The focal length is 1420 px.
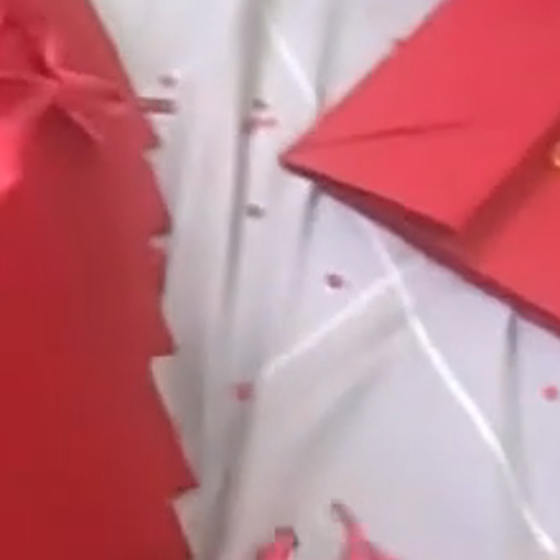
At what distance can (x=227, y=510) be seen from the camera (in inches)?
15.61

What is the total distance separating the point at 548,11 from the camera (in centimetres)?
53.6

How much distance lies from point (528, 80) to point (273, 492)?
193mm

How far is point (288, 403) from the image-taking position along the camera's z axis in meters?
0.423

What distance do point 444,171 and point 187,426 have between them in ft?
0.427

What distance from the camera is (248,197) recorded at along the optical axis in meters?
0.477

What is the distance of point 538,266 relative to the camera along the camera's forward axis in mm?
469

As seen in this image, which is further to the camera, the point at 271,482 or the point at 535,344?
the point at 535,344

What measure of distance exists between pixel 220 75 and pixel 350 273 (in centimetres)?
9.7

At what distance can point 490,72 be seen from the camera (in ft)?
1.690

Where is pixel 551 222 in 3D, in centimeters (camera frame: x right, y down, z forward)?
(9.1, -1.9, 47.8)

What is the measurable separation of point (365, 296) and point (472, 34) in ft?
0.432

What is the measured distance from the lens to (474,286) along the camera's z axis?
1.522 feet

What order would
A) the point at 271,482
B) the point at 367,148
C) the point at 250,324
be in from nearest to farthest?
the point at 271,482 → the point at 250,324 → the point at 367,148

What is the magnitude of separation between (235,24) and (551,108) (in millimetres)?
120

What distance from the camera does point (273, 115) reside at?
0.505 m

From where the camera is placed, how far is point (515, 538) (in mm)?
412

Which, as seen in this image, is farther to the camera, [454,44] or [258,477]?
[454,44]

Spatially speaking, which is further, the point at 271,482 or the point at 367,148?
the point at 367,148

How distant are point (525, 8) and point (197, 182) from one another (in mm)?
152

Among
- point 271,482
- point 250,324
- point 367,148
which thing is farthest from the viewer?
point 367,148

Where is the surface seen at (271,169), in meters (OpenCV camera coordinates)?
(-0.003, -0.038, 0.488)

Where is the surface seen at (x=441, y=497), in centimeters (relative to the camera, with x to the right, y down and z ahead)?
(4.6, 6.2, 41.1)
